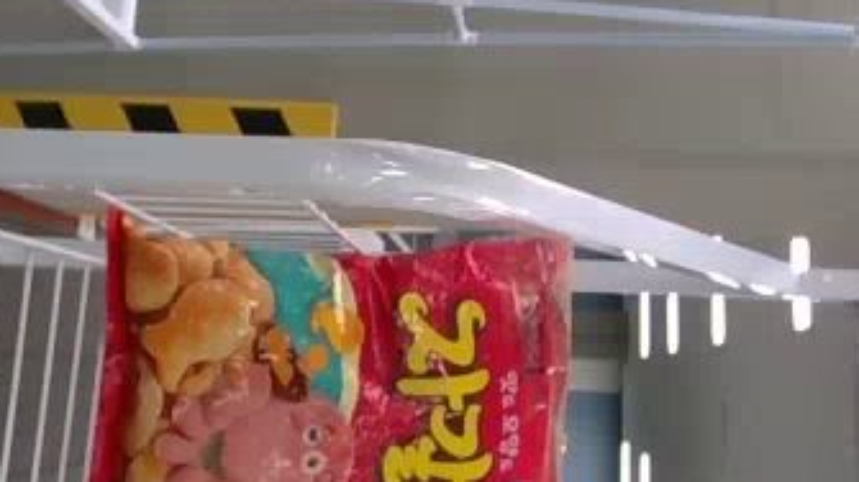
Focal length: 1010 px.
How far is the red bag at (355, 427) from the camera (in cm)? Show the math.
Actual size ≈ 20.8 cm
Endpoints: (99, 415), (560, 437)
Size in the image = √((560 - 99)² + (437 - 415)²) = 462 px
Distance from the camera = focal length · actual size / size in the image = 1010 · 20.8 / 462 = 45.5 cm
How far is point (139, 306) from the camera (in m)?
0.420
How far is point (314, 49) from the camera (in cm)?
168.1
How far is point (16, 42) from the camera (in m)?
1.764
